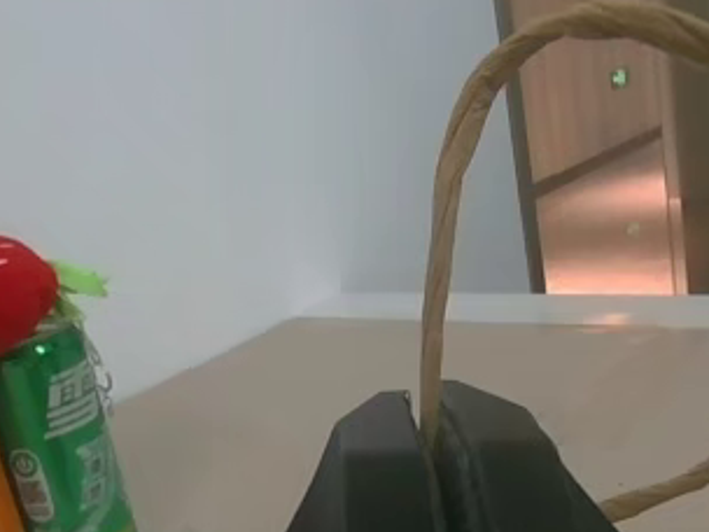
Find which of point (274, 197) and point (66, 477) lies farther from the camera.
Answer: Point (274, 197)
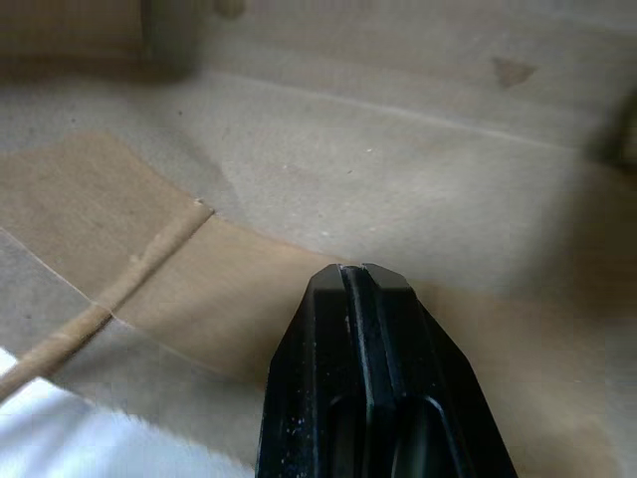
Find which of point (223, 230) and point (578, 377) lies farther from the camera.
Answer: Point (223, 230)
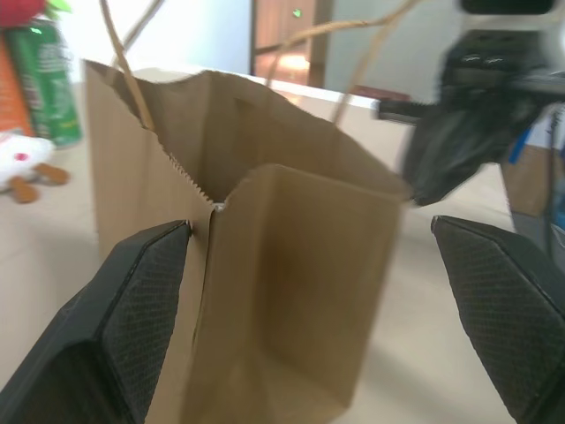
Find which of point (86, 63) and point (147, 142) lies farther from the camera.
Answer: Point (86, 63)
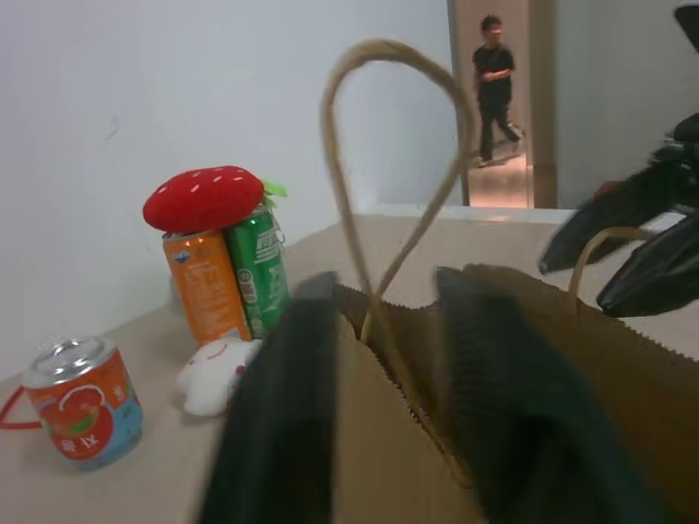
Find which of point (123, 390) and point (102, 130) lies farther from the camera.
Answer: Point (102, 130)
